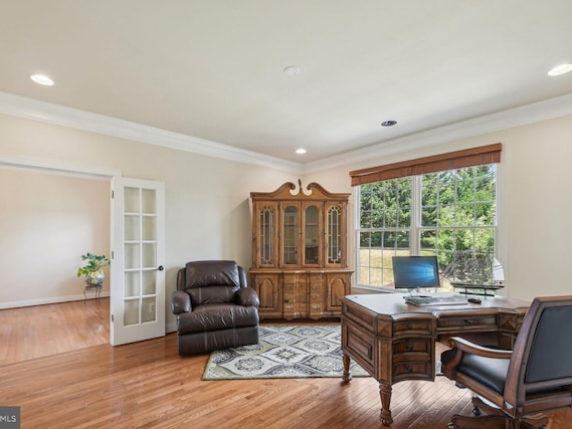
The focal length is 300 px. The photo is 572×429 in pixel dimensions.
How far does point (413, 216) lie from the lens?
14.2 ft

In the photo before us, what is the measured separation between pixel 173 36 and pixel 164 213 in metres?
2.38

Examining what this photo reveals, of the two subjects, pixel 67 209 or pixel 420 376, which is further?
pixel 67 209

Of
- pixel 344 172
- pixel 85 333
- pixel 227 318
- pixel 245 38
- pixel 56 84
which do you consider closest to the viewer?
pixel 245 38

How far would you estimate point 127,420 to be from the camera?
6.86 ft

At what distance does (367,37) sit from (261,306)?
3.64 m

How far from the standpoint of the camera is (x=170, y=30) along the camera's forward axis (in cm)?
196

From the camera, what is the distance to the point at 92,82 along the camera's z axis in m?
2.63

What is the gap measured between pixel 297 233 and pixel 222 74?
8.93ft

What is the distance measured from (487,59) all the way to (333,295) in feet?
11.1

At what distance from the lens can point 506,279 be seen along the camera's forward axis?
11.4 ft

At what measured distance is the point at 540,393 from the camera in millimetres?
1771

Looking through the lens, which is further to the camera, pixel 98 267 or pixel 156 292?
pixel 98 267

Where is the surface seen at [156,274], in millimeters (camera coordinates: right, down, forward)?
(-1697, 788, 3841)

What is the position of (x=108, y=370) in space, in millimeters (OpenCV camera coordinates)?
(-1744, 1526, 2857)

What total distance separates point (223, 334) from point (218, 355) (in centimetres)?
22

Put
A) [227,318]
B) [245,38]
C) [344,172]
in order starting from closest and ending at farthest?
[245,38] → [227,318] → [344,172]

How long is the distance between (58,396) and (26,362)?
102 cm

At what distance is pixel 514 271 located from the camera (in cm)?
340

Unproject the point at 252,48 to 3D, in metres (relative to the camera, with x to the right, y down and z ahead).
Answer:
(-0.25, -1.22, 2.19)

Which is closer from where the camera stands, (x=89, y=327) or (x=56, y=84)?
(x=56, y=84)

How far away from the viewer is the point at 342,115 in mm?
3481

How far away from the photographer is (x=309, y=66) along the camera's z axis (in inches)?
96.3
